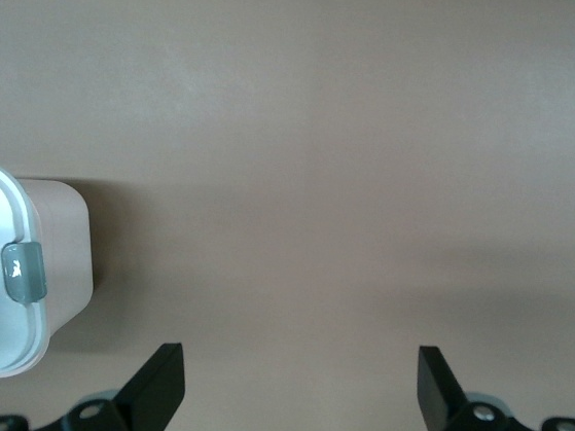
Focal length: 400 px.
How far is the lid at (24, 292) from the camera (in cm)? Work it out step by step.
Physical span ≈ 20.3 cm
Endpoints: (24, 192), (24, 370)
Span in pixels = 370 - 192 = 178 px
Distance from the camera = focal length * physical span / span in pixels = 400 * 20.3 / 178 = 45.6 cm
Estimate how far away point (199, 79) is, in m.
0.534
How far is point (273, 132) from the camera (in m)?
0.544
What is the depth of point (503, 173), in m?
0.551
